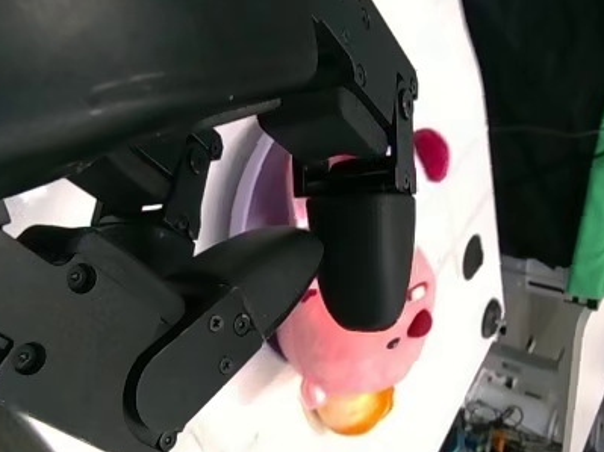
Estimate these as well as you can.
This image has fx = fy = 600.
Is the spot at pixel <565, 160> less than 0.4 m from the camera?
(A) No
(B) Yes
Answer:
(A)
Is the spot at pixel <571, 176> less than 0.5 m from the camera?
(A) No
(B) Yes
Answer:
(A)
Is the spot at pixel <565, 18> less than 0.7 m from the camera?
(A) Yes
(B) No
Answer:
(B)
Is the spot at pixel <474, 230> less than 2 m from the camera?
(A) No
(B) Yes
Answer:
(B)
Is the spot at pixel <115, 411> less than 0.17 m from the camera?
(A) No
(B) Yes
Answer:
(B)
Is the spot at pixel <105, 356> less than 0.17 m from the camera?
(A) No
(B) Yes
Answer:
(B)
